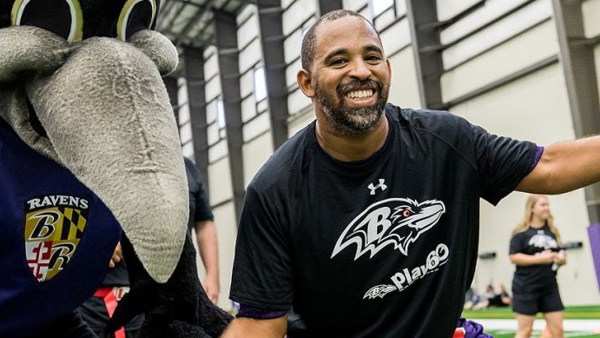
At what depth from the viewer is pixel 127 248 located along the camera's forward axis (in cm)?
219

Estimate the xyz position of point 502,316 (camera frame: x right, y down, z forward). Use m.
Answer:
(3.61, 2.63, 14.40)

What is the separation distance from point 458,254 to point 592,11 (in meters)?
12.8

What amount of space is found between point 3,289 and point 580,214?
1413 cm

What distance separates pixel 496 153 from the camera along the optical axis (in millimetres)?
2522

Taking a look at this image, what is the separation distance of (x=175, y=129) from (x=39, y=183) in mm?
361

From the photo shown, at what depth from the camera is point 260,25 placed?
22.6 m

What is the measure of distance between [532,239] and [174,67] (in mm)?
5339

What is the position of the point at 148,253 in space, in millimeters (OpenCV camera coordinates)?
(-298, 166, 1591)

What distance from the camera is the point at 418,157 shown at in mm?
2489

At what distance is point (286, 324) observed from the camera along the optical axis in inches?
95.4

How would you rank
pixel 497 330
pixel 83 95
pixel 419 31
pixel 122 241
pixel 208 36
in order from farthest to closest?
pixel 208 36 → pixel 419 31 → pixel 497 330 → pixel 122 241 → pixel 83 95

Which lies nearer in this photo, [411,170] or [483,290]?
[411,170]

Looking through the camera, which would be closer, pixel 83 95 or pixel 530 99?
pixel 83 95

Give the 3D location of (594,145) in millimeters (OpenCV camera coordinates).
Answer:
(897, -71, 2473)

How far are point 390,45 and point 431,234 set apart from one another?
53.9ft

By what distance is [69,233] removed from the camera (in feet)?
6.50

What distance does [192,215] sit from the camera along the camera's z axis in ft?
15.8

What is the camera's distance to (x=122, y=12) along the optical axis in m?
1.90

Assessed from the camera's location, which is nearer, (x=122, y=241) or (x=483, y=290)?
(x=122, y=241)

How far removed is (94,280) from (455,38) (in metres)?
15.4

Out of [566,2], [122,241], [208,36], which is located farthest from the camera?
[208,36]

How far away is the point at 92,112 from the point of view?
66.4 inches
